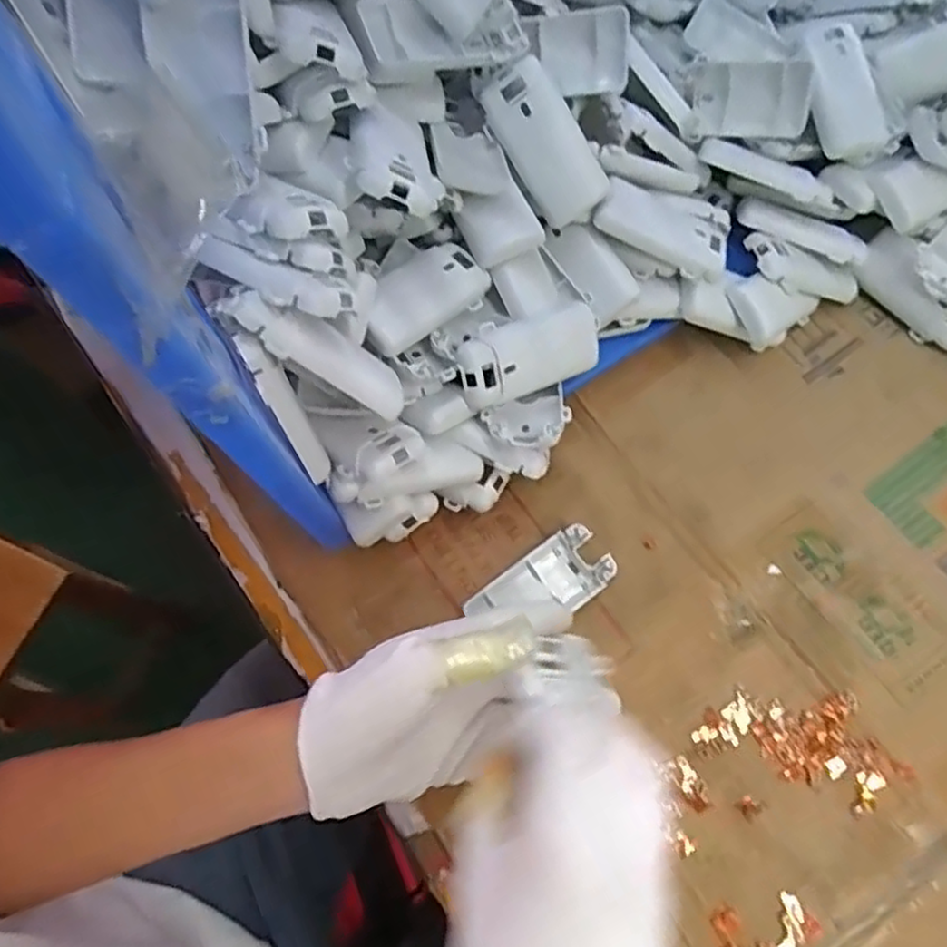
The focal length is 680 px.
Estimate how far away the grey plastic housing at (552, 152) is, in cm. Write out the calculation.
Opposite edges: (503, 73), (587, 219)
Actual size: about 10.5 cm
Size in pixels = sqrt((587 - 503)^2 + (219 - 73)^2) = 168 px
Distance from the camera = focal length * actual size / size in pixels = 680 * 10.5 / 168 = 42.5 cm
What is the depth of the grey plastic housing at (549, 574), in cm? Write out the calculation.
Opposite edges: (466, 615), (584, 525)
Actual size: about 9.5 cm
Size in pixels = sqrt((584 - 466)^2 + (615 - 525)^2) = 148 px
Distance from the camera = focal length * actual size / size in pixels = 680 * 9.5 / 148 = 43.6 cm
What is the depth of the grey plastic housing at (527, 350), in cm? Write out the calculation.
Opposite edges: (460, 378), (597, 330)
Actual size: about 8.9 cm
Size in pixels = sqrt((597 - 460)^2 + (378 - 330)^2) = 145 px
Distance from the camera = focal length * actual size / size in pixels = 680 * 8.9 / 145 = 41.7 cm
